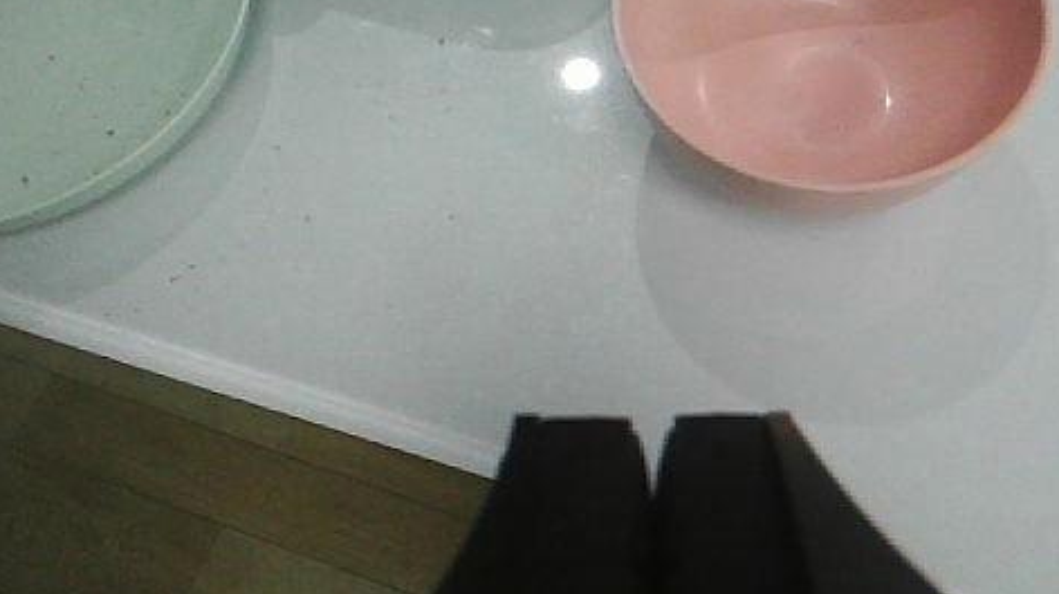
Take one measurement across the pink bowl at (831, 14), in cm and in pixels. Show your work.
Actual size: about 13.0 cm
Edge pixels: (613, 15), (1044, 15)
Size in pixels = 1044 - 613 = 431 px
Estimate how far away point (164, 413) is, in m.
1.168
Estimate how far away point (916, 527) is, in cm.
32.3
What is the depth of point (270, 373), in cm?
35.1
